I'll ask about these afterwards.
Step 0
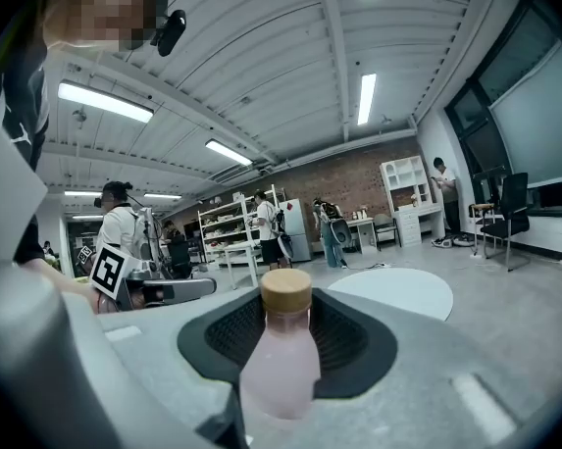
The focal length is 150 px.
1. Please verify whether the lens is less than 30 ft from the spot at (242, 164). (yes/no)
yes
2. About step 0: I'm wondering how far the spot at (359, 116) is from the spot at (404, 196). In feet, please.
7.2 ft
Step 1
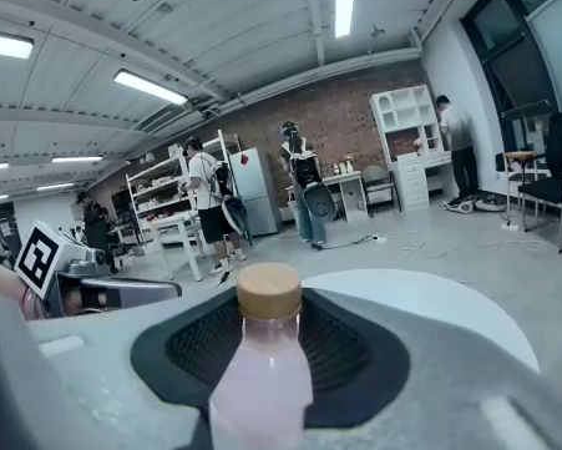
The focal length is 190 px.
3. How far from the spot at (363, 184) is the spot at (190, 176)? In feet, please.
7.9 ft
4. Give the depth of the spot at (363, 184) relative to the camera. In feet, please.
8.9 ft
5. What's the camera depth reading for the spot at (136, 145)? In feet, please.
13.1 ft
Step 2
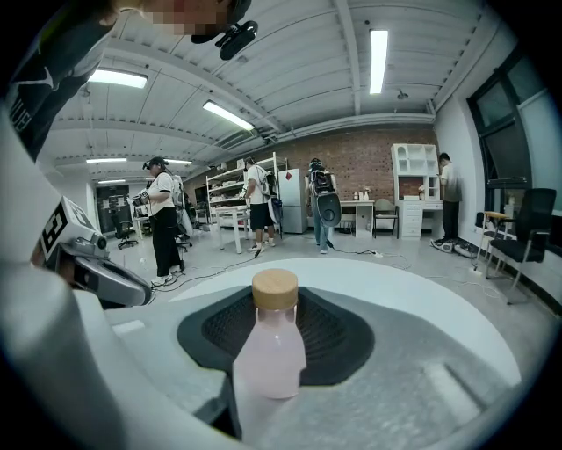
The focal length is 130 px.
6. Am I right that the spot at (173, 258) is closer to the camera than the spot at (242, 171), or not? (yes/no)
yes
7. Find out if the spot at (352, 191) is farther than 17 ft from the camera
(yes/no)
no
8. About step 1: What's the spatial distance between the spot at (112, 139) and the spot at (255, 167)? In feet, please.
11.9 ft
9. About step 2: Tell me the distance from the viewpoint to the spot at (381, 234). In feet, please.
8.2 ft
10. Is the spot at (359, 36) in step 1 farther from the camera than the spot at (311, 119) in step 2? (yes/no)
no
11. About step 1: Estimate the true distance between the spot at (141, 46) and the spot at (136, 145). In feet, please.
11.8 ft
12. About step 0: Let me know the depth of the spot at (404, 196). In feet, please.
9.4 ft
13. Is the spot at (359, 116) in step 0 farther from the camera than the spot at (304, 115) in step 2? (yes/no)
no
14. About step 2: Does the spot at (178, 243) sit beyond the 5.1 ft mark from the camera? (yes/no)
yes
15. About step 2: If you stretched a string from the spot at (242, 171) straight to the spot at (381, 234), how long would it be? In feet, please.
13.3 ft
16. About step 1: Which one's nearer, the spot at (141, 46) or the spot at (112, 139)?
the spot at (141, 46)
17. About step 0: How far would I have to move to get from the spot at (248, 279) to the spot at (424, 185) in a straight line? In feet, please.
14.8 ft
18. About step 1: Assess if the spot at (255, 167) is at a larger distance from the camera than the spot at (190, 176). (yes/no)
yes
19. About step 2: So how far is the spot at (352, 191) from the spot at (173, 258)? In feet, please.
12.1 ft
